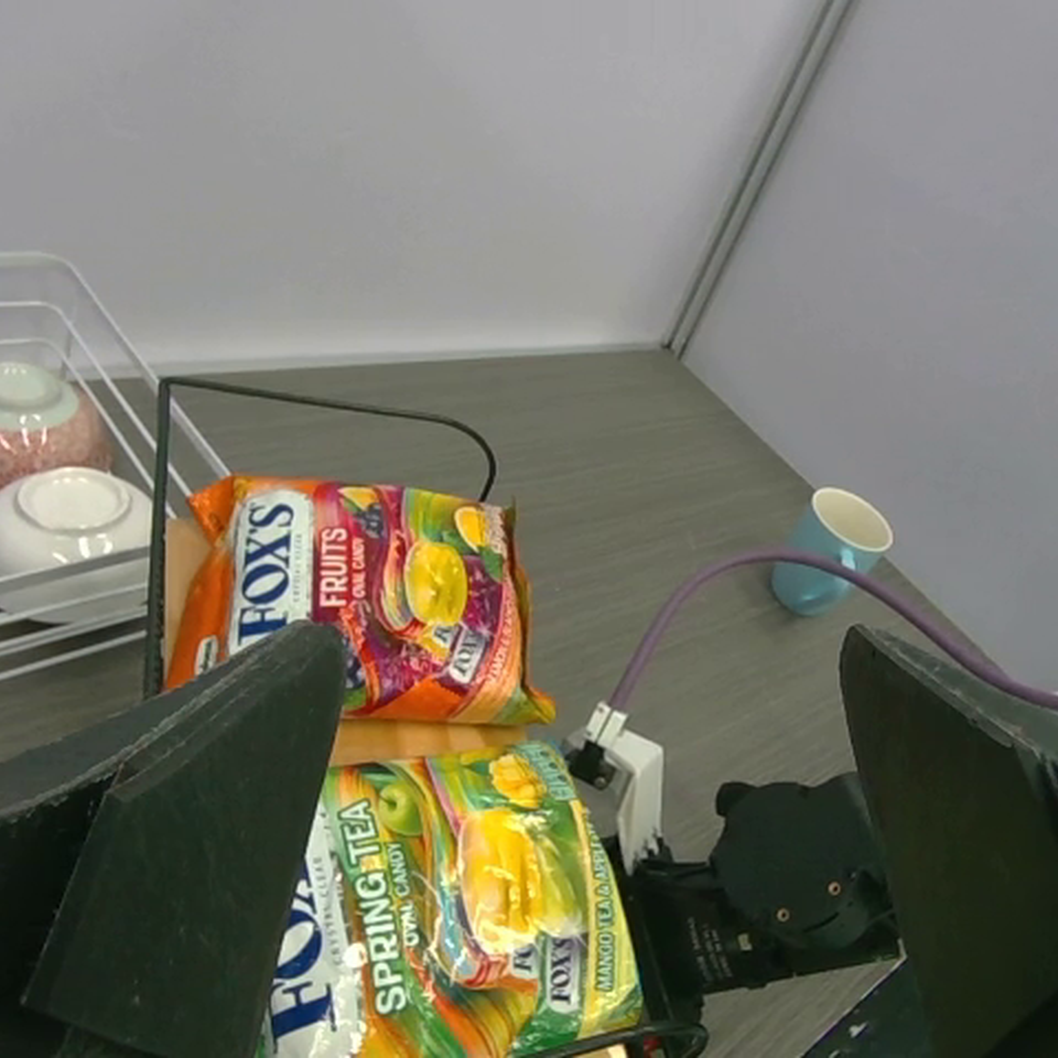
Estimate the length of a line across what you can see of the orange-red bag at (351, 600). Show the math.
Actual size: about 15.1 cm
Endpoints: (192, 584), (528, 618)
Apparent size = sqrt((528 - 192)^2 + (618 - 584)^2) = 338 px
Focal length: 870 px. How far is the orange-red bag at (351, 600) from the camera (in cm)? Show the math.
Distance from the camera = focal length * actual size / apparent size = 870 * 15.1 / 338 = 38.9 cm
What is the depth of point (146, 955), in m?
0.084
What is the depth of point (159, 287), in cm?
71.0
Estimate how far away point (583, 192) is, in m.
0.914
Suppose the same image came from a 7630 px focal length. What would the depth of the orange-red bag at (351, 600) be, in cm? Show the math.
Distance from the camera = focal length * actual size / apparent size = 7630 * 15.1 / 338 = 340.9 cm
